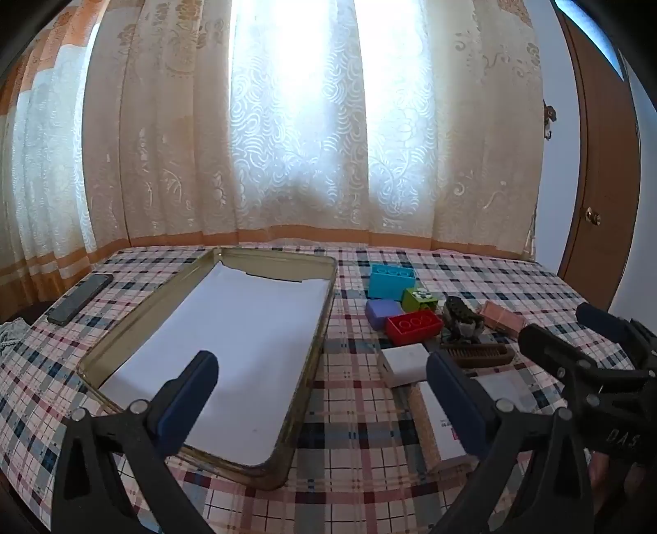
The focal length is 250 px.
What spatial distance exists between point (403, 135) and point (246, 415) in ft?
1.634

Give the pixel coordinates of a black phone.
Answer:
[80,298]

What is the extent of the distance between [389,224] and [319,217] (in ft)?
0.486

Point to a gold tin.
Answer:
(321, 327)

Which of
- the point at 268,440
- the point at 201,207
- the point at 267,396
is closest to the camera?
the point at 268,440

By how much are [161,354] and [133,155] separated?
47.7cm

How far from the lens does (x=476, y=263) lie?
48.4 centimetres

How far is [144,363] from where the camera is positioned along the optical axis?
0.665ft

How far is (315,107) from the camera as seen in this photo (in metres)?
0.392

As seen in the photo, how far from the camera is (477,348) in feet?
0.778

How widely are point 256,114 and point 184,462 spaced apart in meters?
0.513

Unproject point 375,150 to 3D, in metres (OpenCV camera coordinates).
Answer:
(0.105, -0.252, 0.429)

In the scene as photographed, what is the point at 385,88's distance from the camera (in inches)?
14.02

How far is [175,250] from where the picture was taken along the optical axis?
49.1cm

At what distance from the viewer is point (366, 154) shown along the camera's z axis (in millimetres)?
429

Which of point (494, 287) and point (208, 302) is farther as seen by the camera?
point (494, 287)

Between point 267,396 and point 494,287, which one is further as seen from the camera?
point 494,287

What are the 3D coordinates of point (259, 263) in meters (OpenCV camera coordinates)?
(-0.094, -0.026, 0.375)

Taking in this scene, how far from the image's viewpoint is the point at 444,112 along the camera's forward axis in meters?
0.384
